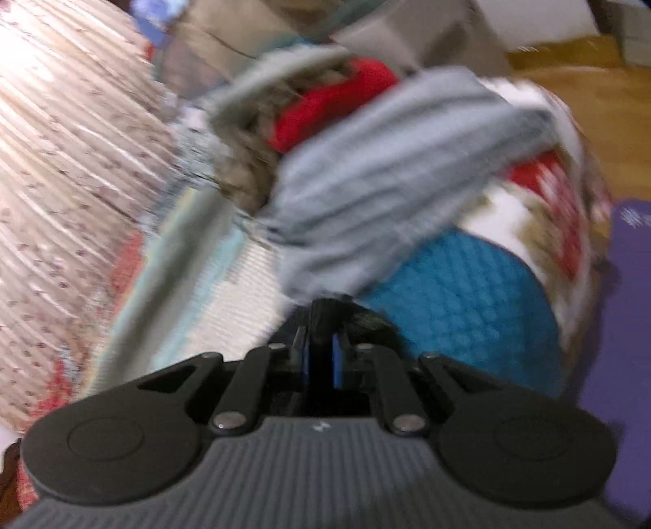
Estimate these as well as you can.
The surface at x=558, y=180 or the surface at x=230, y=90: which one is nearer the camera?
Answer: the surface at x=558, y=180
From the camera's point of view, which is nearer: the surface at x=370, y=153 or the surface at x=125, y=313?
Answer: the surface at x=370, y=153
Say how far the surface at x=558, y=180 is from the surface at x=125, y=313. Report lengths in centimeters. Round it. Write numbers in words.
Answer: eighty-five centimetres
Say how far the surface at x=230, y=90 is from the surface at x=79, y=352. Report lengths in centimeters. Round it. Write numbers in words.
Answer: one hundred thirteen centimetres
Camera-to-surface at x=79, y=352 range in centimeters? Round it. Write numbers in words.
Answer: eighty-seven centimetres
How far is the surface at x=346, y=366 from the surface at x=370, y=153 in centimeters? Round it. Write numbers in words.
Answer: twenty centimetres
